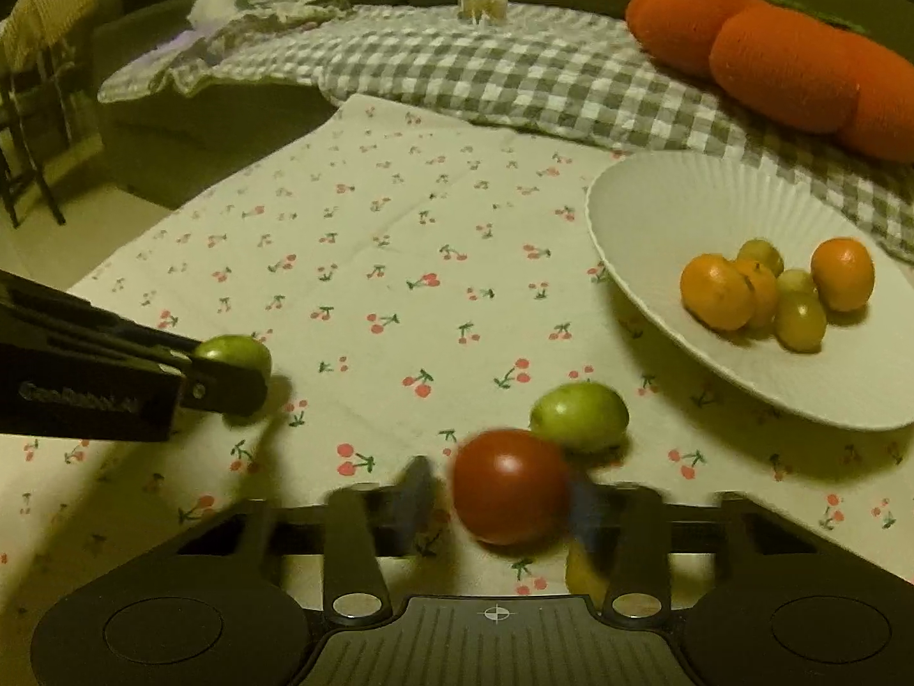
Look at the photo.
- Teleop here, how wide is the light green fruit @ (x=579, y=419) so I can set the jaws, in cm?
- roughly 3.4 centimetres
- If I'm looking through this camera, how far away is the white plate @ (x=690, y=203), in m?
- The white plate @ (x=690, y=203) sits about 0.260 metres away.
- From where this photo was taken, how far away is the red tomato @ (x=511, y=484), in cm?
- Somewhere near 11.4 centimetres.
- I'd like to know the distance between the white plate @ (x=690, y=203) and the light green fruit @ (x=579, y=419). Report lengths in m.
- About 0.177 metres, straight-line.
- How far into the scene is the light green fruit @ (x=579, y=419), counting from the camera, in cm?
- About 15.3 centimetres.
